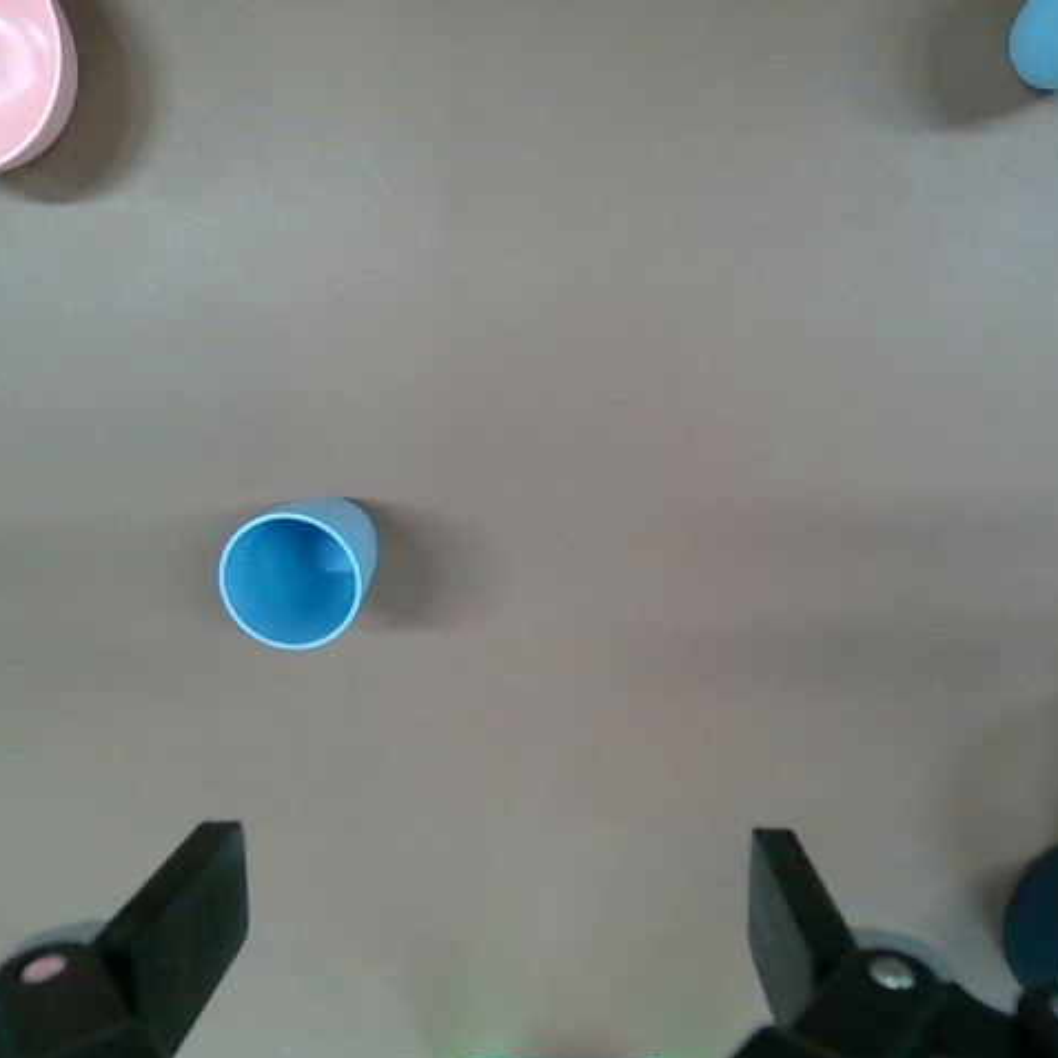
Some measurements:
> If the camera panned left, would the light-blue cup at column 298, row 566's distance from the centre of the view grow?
No
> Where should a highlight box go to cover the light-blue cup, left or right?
Left
